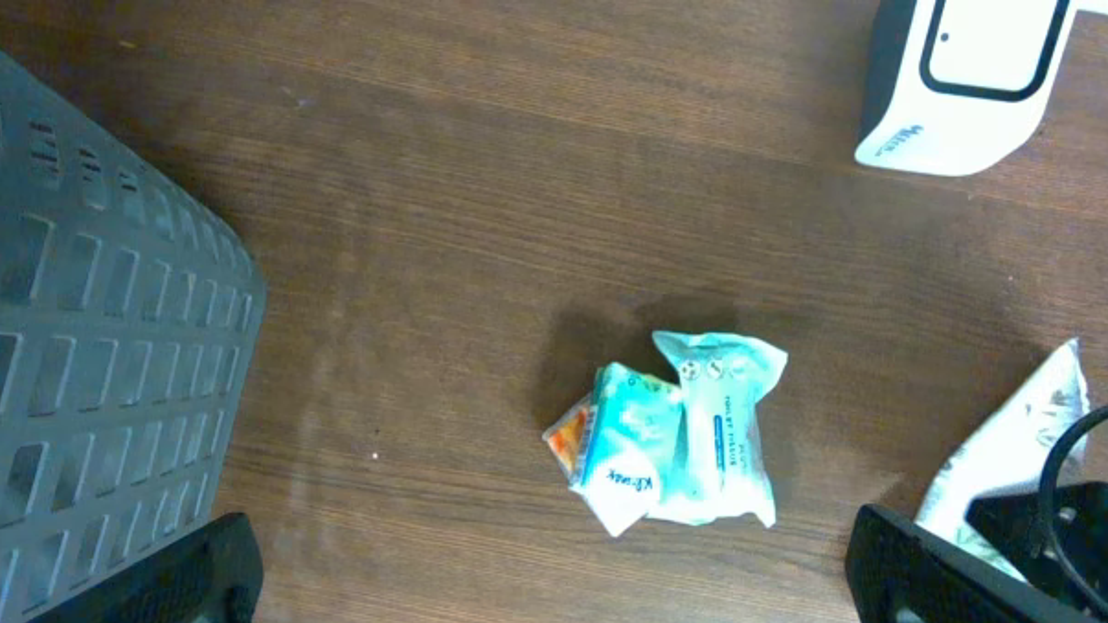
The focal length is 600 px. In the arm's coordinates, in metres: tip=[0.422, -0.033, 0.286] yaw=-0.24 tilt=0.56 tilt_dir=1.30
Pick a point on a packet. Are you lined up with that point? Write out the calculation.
Packet: pixel (730, 366)
Where the gripper would land: (544, 433)
Error right in the image: about 0.108 m
Error up in the image: about 0.042 m
Image right, in the arm's axes = (cos(yaw), sin(yaw)) = (cos(-0.24), sin(-0.24)) = (0.971, -0.238)
Image up, in the arm's axes = (-sin(yaw), cos(yaw)) = (0.238, 0.971)
Move = error right * image right + error up * image up = 0.108 * (0.971, -0.238) + 0.042 * (0.238, 0.971) = (0.115, 0.015) m
Target = tip + move = (0.422, -0.033) + (0.115, 0.015) = (0.537, -0.018) m
Length of the move = sqrt(0.115^2 + 0.015^2) = 0.116 m
Lined up (within 0.02 m)? 0.116 >= 0.02, so no
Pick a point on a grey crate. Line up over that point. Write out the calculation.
Grey crate: pixel (118, 291)
Where the gripper would land: (544, 433)
Error right in the image: about -0.167 m
Error up in the image: about 0.061 m
Image right, in the arm's axes = (cos(yaw), sin(yaw)) = (cos(-0.24), sin(-0.24)) = (0.971, -0.238)
Image up, in the arm's axes = (-sin(yaw), cos(yaw)) = (0.238, 0.971)
Move = error right * image right + error up * image up = -0.167 * (0.971, -0.238) + 0.061 * (0.238, 0.971) = (-0.148, 0.099) m
Target = tip + move = (0.422, -0.033) + (-0.148, 0.099) = (0.274, 0.066) m
Length of the move = sqrt((-0.148)^2 + 0.099^2) = 0.178 m
Lined up before moving (within 0.02 m)? 0.178 >= 0.02, so no
